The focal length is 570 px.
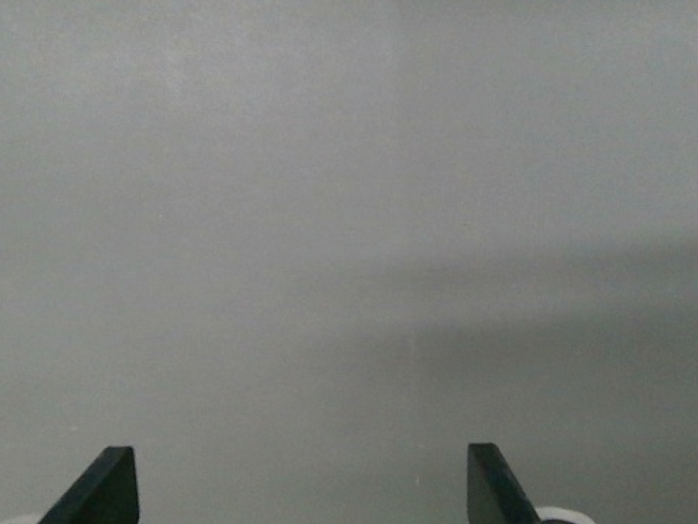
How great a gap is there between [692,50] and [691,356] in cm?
31.3

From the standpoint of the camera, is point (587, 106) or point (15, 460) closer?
point (587, 106)

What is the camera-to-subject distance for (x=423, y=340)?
0.60m

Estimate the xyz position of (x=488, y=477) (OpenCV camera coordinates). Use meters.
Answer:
(0.032, 0.049, 0.130)

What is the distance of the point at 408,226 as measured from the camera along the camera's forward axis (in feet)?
1.88

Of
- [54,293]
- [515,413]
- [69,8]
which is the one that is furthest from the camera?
[515,413]

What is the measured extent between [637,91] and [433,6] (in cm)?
21.3

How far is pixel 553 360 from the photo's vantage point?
1.995 ft

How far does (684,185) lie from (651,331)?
0.15 metres

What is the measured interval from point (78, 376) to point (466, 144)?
47.4 centimetres

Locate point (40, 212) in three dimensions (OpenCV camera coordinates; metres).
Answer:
(-0.311, -0.049, 0.564)

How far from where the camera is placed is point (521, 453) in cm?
63.2

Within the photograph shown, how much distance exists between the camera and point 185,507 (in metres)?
0.64

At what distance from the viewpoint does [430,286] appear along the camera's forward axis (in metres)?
0.59

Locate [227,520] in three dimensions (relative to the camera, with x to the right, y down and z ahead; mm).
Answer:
(-140, 297, 645)

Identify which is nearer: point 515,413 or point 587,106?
point 587,106

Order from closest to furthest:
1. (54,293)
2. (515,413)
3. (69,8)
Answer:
(69,8)
(54,293)
(515,413)

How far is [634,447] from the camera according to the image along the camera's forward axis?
0.63 metres

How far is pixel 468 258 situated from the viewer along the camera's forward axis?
581 mm

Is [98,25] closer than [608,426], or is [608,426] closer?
[98,25]

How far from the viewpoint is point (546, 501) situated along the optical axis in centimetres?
64.6

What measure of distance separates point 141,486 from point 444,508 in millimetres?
346

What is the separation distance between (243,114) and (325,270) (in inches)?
6.80
